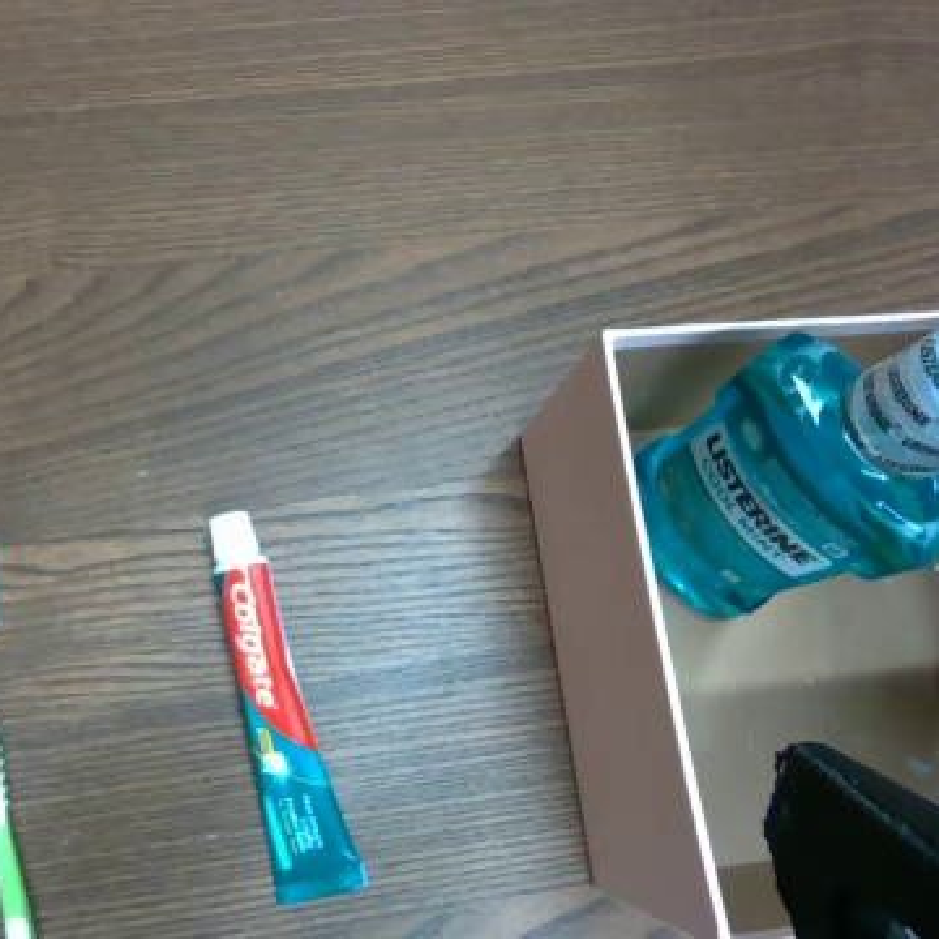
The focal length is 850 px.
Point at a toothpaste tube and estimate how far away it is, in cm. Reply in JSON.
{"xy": [316, 862], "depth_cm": 30.4}
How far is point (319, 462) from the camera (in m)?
0.362
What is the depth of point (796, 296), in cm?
40.9
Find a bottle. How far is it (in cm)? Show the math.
Position in the image: (796, 491)
Edges: (815, 339), (876, 577)
Size in pixels = √((876 - 815)² + (577 - 339)²) = 246 px
Real size ≈ 7.3 cm
Depth = focal length × real size / size in pixels = 850 × 7.3 / 246 = 25.2 cm
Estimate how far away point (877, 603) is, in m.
0.364
